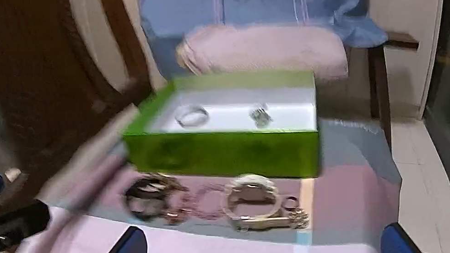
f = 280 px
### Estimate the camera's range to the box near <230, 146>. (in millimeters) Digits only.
355

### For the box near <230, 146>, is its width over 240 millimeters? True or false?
true

